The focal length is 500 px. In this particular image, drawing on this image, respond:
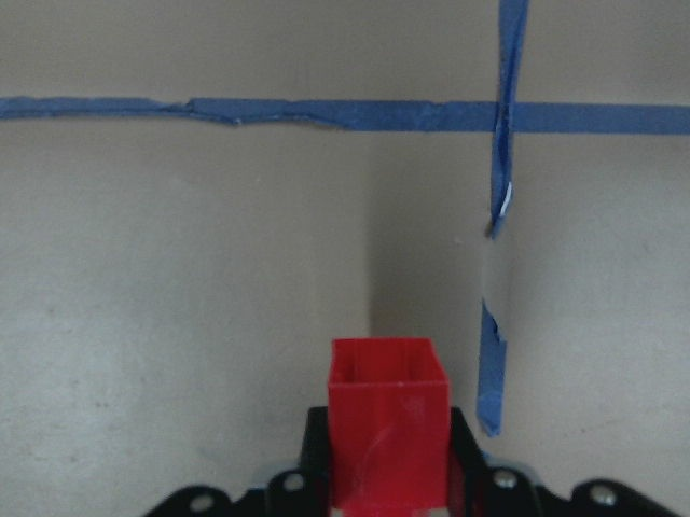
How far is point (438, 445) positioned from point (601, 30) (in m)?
0.143

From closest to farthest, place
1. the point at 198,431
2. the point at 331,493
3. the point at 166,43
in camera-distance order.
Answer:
the point at 331,493
the point at 166,43
the point at 198,431

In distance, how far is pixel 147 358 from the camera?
180 mm

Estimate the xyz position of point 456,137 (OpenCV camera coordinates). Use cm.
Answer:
(3.7, -4.1, 17.0)

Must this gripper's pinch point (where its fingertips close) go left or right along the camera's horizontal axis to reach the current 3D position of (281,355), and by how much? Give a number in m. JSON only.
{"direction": "left", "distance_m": 0.036}

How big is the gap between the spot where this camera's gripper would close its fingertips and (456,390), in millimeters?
43

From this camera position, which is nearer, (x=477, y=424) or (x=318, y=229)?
(x=318, y=229)

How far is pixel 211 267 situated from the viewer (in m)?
0.174

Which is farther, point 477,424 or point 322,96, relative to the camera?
point 477,424

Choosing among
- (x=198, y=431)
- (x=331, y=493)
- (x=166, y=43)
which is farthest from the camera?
(x=198, y=431)

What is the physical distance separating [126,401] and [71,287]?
46 mm

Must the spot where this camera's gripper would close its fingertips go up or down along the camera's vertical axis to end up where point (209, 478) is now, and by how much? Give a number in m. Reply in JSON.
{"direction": "down", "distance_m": 0.027}

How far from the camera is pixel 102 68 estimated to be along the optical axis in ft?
0.520

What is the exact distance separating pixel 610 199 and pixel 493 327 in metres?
0.062

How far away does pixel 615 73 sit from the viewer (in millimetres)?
169

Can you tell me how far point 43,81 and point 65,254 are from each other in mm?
56

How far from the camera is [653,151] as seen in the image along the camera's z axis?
176 millimetres

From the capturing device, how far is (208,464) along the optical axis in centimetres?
19.1

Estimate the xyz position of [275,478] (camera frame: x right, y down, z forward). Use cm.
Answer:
(-1.6, 5.0, 11.4)

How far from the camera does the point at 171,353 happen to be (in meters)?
0.180

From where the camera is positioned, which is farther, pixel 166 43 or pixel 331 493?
pixel 166 43

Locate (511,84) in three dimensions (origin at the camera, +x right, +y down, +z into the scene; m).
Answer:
(0.055, -0.058, 0.167)

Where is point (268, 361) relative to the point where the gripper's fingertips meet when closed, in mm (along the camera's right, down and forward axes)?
(-40, -20, 23)

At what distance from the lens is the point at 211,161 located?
6.56 inches

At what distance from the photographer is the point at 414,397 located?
0.127 m

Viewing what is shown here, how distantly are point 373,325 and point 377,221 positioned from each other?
3.8cm

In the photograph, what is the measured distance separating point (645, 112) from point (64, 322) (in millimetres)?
215
